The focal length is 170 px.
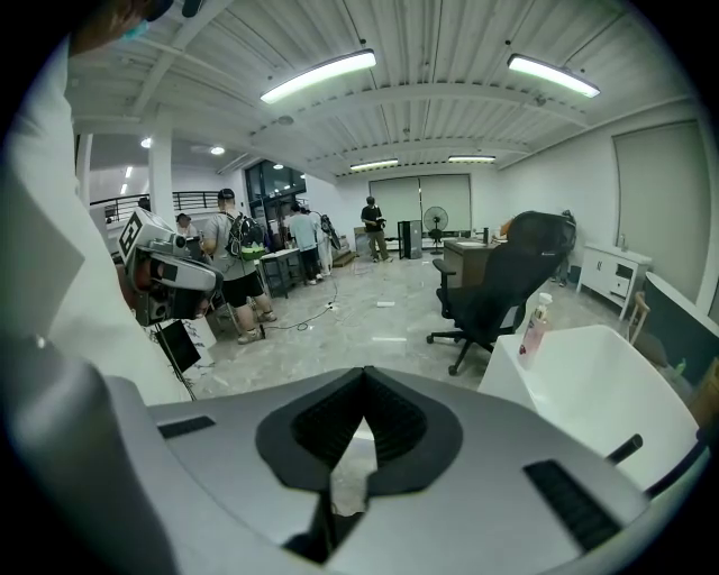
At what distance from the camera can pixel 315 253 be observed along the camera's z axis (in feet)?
11.25

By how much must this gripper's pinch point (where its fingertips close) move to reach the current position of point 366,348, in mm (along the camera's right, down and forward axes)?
(51, 486, 1361)

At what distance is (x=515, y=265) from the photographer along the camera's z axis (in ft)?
1.91

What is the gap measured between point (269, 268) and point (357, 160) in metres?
3.51

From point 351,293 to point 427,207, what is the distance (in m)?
4.25

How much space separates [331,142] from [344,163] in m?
1.31

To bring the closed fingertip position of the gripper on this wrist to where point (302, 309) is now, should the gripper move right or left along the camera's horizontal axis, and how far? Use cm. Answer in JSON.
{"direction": "left", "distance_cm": 84.8}

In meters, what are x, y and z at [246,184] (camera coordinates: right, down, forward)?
(-5.419, -4.885, 6.361)

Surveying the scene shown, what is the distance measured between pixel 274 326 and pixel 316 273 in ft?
5.65

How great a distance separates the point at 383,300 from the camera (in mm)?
2344

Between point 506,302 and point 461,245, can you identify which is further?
point 461,245

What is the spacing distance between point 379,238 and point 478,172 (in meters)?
3.87

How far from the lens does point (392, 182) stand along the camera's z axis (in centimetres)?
500.3

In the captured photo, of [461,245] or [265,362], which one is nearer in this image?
[265,362]

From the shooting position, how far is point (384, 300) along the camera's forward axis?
2338 mm

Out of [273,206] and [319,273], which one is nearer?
[319,273]

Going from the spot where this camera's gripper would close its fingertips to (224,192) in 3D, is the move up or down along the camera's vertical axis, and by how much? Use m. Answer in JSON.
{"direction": "up", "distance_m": 0.991}

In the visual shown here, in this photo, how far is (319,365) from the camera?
1.33 m

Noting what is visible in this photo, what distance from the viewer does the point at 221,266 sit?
1.40 meters

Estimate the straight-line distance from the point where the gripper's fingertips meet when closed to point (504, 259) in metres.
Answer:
0.77

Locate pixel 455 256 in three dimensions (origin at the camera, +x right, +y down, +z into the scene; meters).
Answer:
(1.002, -0.341, 1.669)

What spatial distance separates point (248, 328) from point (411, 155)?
17.290 feet

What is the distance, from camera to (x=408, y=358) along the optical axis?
1282 millimetres

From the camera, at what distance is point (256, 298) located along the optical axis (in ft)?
6.26

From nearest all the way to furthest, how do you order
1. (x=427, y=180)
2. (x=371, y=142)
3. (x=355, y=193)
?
(x=371, y=142) < (x=427, y=180) < (x=355, y=193)

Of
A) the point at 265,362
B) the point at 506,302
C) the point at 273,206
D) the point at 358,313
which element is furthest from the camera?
the point at 273,206

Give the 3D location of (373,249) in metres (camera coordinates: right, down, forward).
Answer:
(0.332, -1.095, 4.738)
